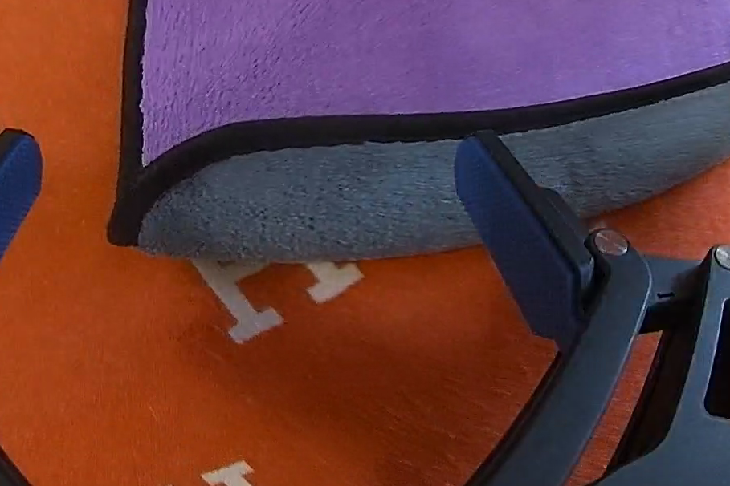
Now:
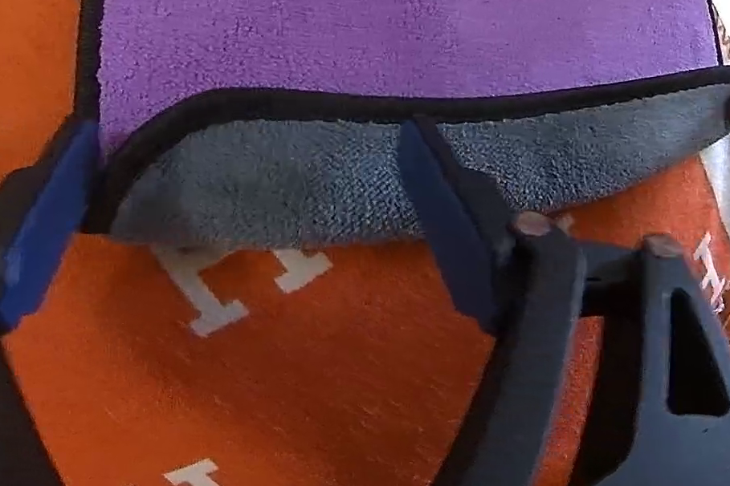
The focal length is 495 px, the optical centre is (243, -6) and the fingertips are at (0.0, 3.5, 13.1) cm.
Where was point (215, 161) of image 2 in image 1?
[243, 186]
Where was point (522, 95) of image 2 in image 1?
[545, 104]
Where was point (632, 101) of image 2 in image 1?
[661, 102]
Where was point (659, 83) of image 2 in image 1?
[692, 81]
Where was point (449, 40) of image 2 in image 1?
[468, 57]
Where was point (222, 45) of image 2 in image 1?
[252, 74]
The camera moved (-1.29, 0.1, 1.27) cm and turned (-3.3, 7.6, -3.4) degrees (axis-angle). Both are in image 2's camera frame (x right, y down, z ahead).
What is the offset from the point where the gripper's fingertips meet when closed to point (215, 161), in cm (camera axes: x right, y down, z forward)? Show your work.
In image 1: (243, 186)
Lens distortion: small
Without the rotation = (243, 186) rotated by (3.3, -7.6, 3.4) degrees = (167, 153)
Disparity in x = 167 − 215 = -48 px
Pixels from centre = 167 − 243 = -76 px
Depth = (focal length × move right − pixels from centre × move ahead) / disparity = (495 × (-1.29) − (-76) × 1.27) / (-48) = (-638.55 − (-96.52)) / (-48) = -542.03 / (-48) = 11.3 cm
Right of the camera ≈ -0.7 cm
Down from the camera ≈ 4.0 cm
Offset = (right, down, depth) − fingertips = (-0.7, 4.0, 11.3) − (0.0, 3.5, 13.1) = (-0.7, 0.5, -1.8) cm
Between the fingers? yes
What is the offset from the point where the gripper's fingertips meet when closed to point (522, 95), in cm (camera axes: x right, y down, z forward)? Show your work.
In image 1: (545, 104)
Lens distortion: too large to triangulate
Depth by eye ≈ 13.7 cm
Right of the camera ≈ 8.9 cm
Down from the camera ≈ 3.2 cm
Offset = (right, down, depth) − fingertips = (8.9, 3.2, 13.7) − (0.0, 3.5, 13.1) = (8.9, -0.3, 0.6) cm
Between the fingers? no
